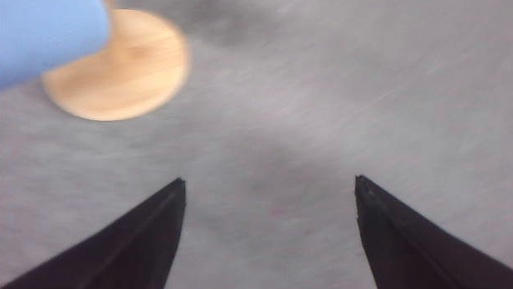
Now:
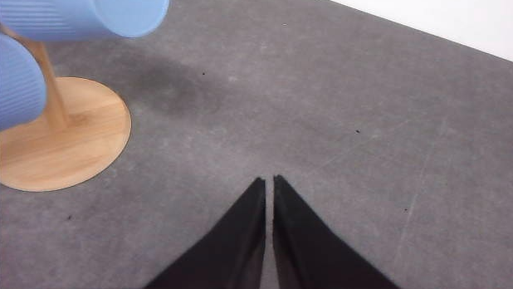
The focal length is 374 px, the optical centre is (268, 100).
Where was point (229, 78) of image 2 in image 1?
[279, 9]
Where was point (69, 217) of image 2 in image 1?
[135, 145]
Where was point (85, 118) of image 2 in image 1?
[144, 51]
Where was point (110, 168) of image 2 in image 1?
[169, 100]
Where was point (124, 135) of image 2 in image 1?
[182, 68]
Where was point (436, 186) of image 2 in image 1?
[494, 123]
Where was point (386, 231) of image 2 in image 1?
[440, 166]
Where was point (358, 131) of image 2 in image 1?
[413, 65]
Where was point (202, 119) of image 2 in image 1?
[254, 52]
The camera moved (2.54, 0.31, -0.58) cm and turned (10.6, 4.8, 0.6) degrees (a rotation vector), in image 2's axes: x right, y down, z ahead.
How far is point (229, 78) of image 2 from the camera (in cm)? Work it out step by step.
Same point in image 1: (279, 9)
Lens distortion: small
Without the rotation = (279, 9) rotated by (-10.6, -4.8, -0.6) degrees = (247, 80)
Parallax in x = 247 - 229 = 18 px
Pixels from centre = 247 - 268 = -21 px
Depth = (focal length * move right - pixels from centre * move ahead) / parallax = (374 * 2.54 - (-21) * (-0.58)) / 18 = (949.96 - 12.18) / 18 = 937.78 / 18 = 52.1 cm
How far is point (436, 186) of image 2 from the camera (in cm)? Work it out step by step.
Same point in image 1: (494, 123)
Lens distortion: small
Without the rotation = (494, 123) rotated by (-10.6, -4.8, -0.6) degrees = (459, 189)
Parallax in x = 459 - 436 = 23 px
Pixels from centre = 459 - 268 = 191 px
Depth = (focal length * move right - pixels from centre * move ahead) / parallax = (374 * 2.54 - 191 * (-0.58)) / 23 = (949.96 - (-110.78)) / 23 = 1060.74 / 23 = 46.1 cm
